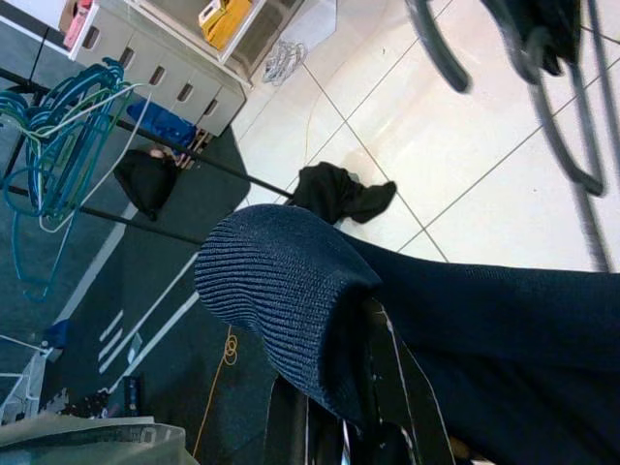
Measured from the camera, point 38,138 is 72 centimeters away.
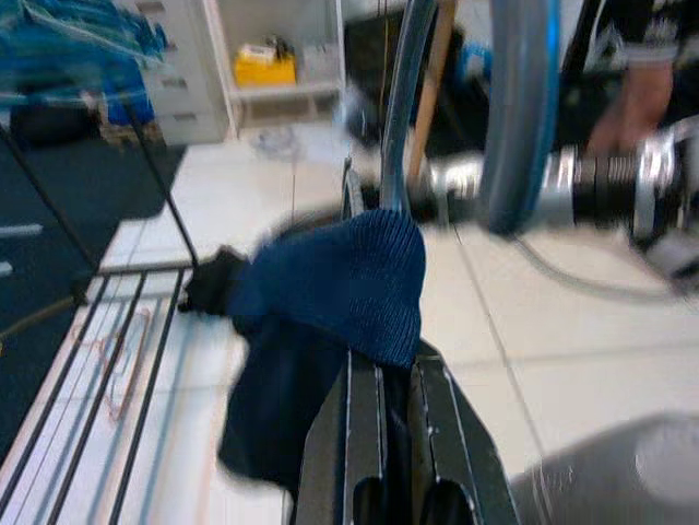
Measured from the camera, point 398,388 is 8 centimeters away.
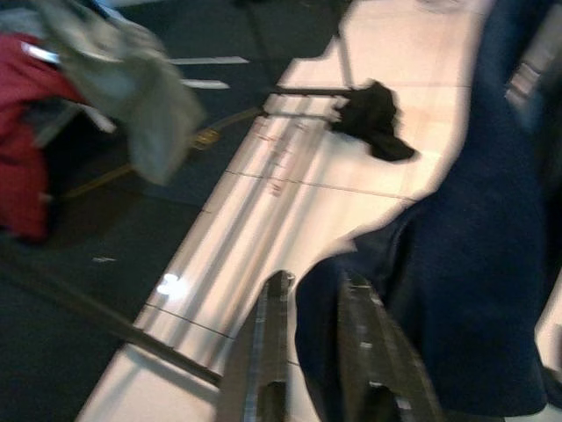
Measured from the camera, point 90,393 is 97 centimeters away.
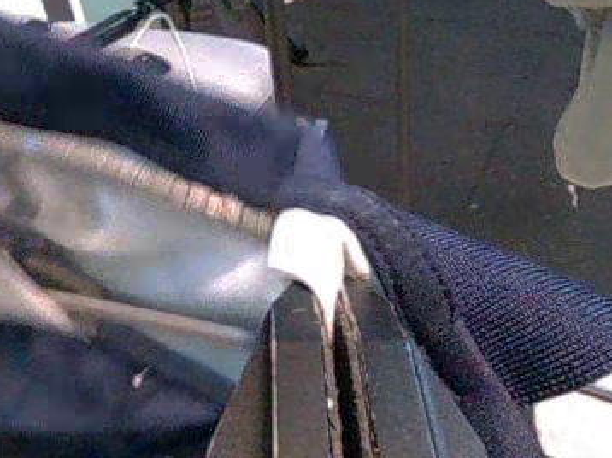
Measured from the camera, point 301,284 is 10 centimeters away.
